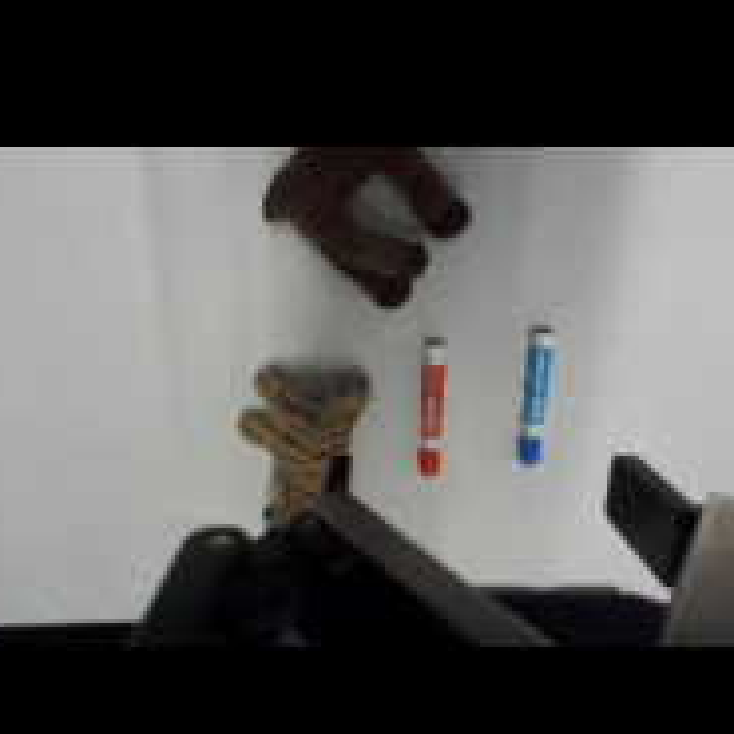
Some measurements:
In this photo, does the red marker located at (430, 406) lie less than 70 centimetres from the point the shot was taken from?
yes
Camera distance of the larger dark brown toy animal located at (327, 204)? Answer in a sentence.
The camera is 35.3 centimetres from the larger dark brown toy animal located at (327, 204).
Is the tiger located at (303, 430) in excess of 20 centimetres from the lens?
yes
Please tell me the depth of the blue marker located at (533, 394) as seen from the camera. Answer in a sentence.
I'd estimate 40.9 centimetres.
